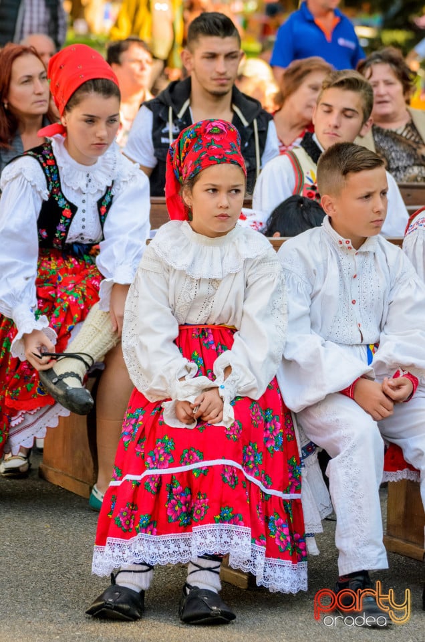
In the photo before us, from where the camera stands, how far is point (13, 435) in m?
7.74

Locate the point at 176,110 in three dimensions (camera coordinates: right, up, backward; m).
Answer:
(-0.20, 1.18, -10.84)

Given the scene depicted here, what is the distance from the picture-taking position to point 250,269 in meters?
6.19

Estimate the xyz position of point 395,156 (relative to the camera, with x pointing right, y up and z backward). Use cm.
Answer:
(116, 104, -1226)

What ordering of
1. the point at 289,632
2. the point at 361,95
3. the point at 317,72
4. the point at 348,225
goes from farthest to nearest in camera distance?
the point at 317,72
the point at 361,95
the point at 348,225
the point at 289,632

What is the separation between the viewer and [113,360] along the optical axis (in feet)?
25.3

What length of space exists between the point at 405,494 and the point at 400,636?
4.67 ft

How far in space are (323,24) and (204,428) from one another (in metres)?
9.07

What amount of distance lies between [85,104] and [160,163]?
339 cm

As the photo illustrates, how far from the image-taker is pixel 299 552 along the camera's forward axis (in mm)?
5965

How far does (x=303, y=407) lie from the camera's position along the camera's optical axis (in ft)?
20.3

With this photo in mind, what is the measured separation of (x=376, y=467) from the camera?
19.3 ft

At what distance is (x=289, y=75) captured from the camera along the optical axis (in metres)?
11.7

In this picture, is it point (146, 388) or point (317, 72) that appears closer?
point (146, 388)

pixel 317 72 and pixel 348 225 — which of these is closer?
pixel 348 225

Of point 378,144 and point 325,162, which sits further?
point 378,144

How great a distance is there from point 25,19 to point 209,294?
39.0 feet

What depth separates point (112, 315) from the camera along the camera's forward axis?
7.53 m

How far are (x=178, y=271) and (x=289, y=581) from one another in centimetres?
105

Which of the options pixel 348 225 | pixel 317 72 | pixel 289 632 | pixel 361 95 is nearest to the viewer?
pixel 289 632

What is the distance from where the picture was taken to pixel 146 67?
46.0 feet

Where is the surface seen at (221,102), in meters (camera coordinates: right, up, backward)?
(0.05, 1.22, -10.80)

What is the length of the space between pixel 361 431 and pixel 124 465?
2.39ft
